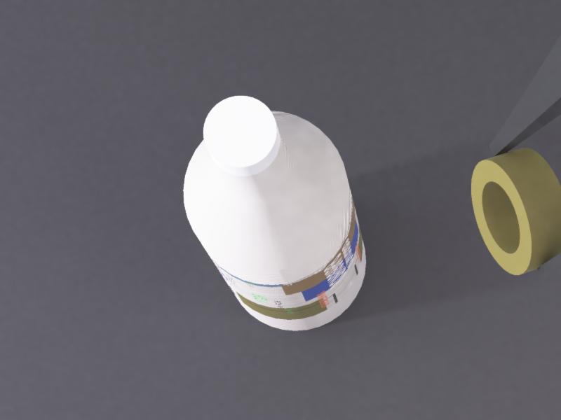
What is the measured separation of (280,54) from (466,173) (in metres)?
0.124

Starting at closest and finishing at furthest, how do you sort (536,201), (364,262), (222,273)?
(536,201) → (222,273) → (364,262)

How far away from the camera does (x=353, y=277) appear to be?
3.626ft

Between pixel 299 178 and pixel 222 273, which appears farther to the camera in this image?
pixel 222 273

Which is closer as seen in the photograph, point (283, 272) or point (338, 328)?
point (283, 272)

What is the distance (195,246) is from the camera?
1168 millimetres

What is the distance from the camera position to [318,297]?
107.2cm

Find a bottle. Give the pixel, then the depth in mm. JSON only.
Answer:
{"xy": [275, 214], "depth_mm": 938}

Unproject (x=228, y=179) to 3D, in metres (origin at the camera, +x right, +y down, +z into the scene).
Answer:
(-0.022, -0.013, 0.902)

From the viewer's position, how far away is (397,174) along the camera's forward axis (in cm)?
116.7

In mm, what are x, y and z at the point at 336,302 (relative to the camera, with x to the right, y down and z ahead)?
(29, 48, 1112)

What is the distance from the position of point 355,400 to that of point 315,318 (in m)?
0.054

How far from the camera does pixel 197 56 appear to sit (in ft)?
3.905

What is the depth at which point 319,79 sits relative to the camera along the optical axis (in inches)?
46.52

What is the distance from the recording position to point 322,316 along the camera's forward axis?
1.127m

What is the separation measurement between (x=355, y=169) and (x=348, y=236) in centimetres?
15.5

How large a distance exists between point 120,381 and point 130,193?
10.5 cm

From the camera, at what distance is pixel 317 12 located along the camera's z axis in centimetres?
119.0
